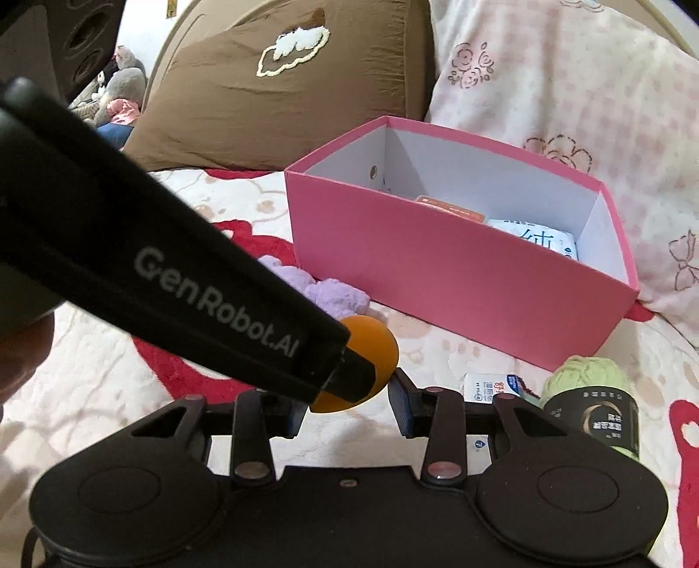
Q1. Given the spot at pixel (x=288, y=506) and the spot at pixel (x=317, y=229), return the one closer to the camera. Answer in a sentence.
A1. Between the spot at pixel (x=288, y=506) and the spot at pixel (x=317, y=229), the one closer to the camera is the spot at pixel (x=288, y=506).

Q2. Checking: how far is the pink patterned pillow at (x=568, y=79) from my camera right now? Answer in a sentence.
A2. Measured from the camera, the pink patterned pillow at (x=568, y=79) is 25.0 centimeters away.

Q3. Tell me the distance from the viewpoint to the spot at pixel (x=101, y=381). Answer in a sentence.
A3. As far as I can tell, the spot at pixel (x=101, y=381) is 21.6 centimeters from the camera.

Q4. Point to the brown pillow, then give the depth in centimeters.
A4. (x=271, y=88), 41.7 centimeters

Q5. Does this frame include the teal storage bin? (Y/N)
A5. N

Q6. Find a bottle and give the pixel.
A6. I'd need a view that shows the bottle, and this one doesn't.

